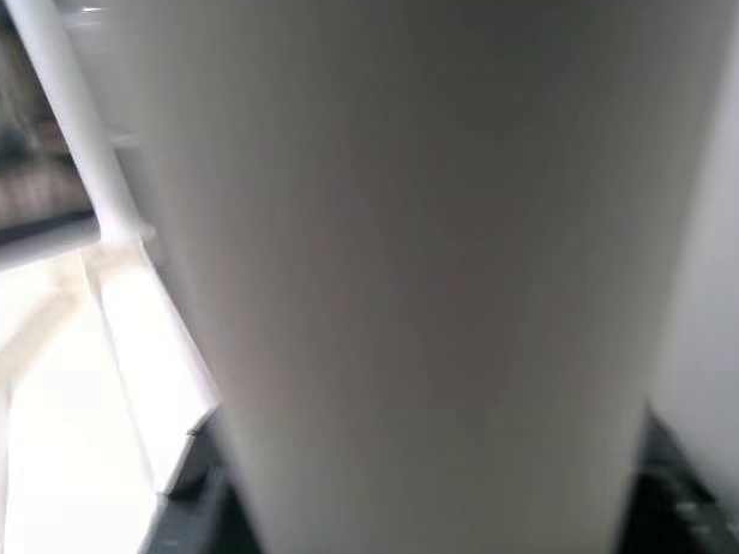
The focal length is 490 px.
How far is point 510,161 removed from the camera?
0.043 metres

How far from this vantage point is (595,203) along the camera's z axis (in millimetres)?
45

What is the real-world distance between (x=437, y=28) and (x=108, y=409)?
0.304 metres

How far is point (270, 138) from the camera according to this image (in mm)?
46

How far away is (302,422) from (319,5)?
43 mm

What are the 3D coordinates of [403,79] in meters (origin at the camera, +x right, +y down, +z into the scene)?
(0.003, -0.017, 0.041)

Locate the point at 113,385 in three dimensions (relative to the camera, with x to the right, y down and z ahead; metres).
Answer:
(-0.156, 0.066, 0.298)

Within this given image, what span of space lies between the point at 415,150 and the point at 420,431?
30mm

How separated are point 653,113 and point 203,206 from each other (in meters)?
0.043

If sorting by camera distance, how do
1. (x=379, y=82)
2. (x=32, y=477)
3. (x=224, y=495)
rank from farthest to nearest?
(x=32, y=477)
(x=224, y=495)
(x=379, y=82)

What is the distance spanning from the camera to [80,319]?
14.17 inches

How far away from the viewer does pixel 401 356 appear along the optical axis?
50 millimetres

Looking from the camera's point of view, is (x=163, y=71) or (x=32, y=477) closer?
(x=163, y=71)

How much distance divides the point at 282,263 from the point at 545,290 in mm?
26

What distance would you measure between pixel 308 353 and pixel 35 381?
0.326 metres

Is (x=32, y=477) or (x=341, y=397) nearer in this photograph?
(x=341, y=397)

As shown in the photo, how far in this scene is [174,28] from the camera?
48 millimetres

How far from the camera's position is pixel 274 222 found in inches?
1.96

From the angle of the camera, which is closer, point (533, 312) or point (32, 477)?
point (533, 312)

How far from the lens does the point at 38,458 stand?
253 millimetres

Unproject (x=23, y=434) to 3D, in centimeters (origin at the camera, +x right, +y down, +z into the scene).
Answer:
(-18.9, 8.6, 26.8)

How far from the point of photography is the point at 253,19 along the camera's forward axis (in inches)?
1.67

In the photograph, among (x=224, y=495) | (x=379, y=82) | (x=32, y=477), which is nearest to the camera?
(x=379, y=82)
